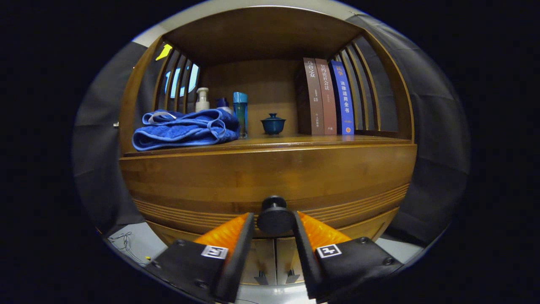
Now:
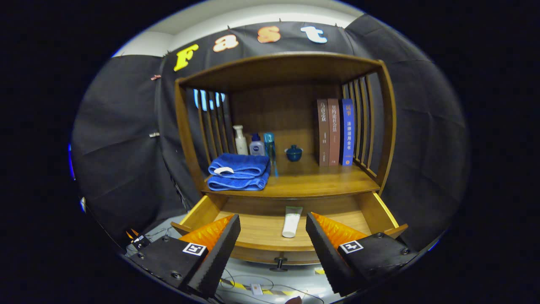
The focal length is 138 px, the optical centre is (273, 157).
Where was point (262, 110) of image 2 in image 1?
[235, 81]
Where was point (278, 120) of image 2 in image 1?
[253, 92]
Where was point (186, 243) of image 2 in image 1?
on the gripper
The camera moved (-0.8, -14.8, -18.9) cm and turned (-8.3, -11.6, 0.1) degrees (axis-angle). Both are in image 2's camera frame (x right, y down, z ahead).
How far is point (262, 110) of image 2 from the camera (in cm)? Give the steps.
In image 1: (235, 81)
Lens distortion: too large to triangulate
Depth: about 59.8 cm
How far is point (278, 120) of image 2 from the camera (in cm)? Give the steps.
In image 1: (253, 92)
Lens distortion: too large to triangulate
Depth: about 60.5 cm
